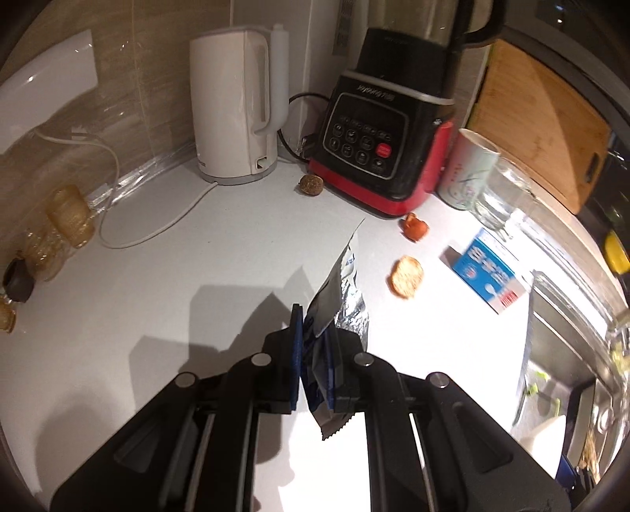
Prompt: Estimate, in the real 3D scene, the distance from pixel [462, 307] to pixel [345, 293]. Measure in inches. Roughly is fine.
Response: About 9 inches

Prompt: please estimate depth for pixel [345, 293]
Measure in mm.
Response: About 121 millimeters

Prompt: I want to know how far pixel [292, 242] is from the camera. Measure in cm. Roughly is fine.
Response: About 31 centimeters

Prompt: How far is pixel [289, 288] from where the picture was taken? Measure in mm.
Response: About 265 millimeters

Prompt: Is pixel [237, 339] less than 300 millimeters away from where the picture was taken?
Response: Yep

